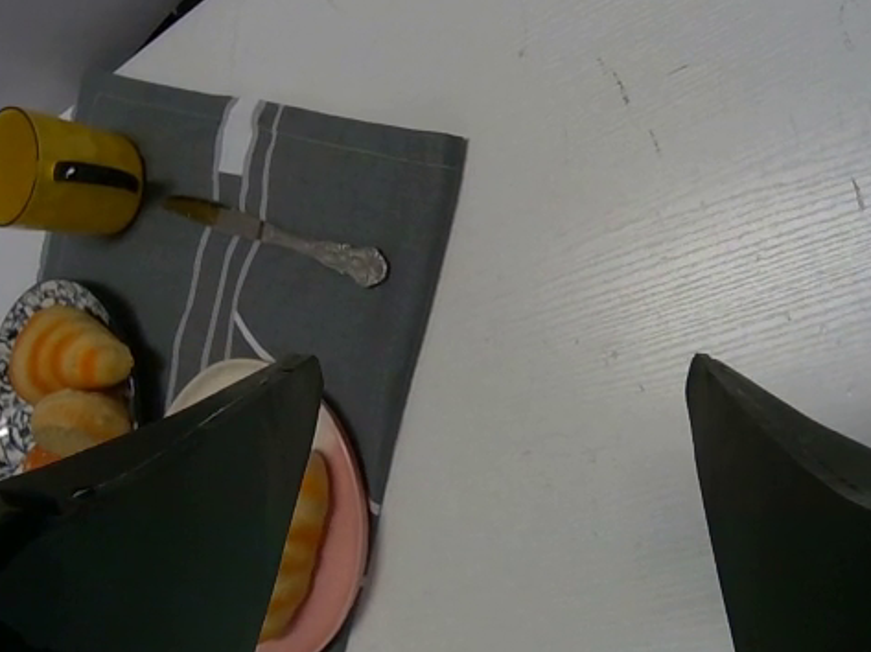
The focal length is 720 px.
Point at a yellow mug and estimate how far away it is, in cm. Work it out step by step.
Pixel: (50, 174)
Edge pixels: (52, 231), (63, 121)
Size in the image = sqrt((63 - 52)^2 + (231 - 121)^2) = 111 px
Physical size ≈ 8.2 cm
Distance = focal length * physical size / size in the image = 720 * 8.2 / 111 = 53.2 cm
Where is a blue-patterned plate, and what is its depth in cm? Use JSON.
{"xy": [6, 413], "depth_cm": 62.6}
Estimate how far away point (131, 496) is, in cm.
7.7
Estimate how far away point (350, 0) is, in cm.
48.7
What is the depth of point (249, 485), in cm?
11.1
